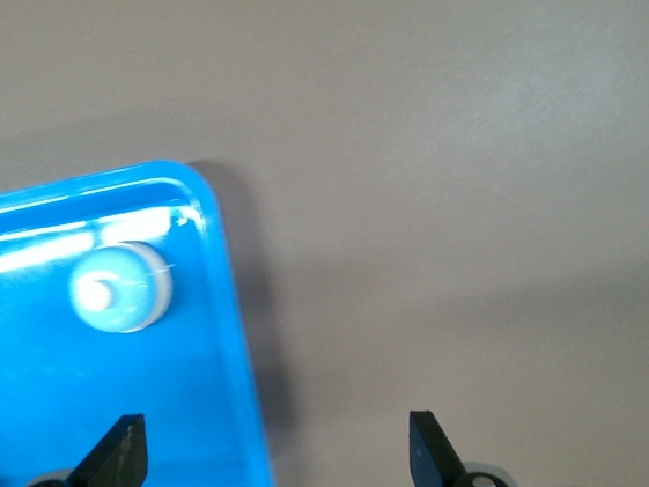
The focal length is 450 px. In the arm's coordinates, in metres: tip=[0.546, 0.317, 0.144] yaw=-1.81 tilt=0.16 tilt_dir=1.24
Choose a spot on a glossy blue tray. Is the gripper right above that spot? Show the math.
Glossy blue tray: pixel (32, 383)
Going straight down, the gripper lands at: (322, 322)
Error right in the picture ≈ -0.224 m
Error up in the picture ≈ -0.053 m
Picture right, in the arm's axes = (cos(yaw), sin(yaw)) = (cos(-1.81), sin(-1.81)) = (-0.237, -0.972)
Picture up, in the arm's axes = (-sin(yaw), cos(yaw)) = (0.972, -0.237)
Move = error right × picture right + error up × picture up = -0.224 × (-0.237, -0.972) + (-0.053) × (0.972, -0.237) = (0.002, 0.230) m
Target = tip + move = (0.546, 0.317) + (0.002, 0.230) = (0.548, 0.547) m
Length of the move = √(0.002² + 0.230²) = 0.230 m
Lined up (within 0.02 m)? 0.230 ≥ 0.02, so no
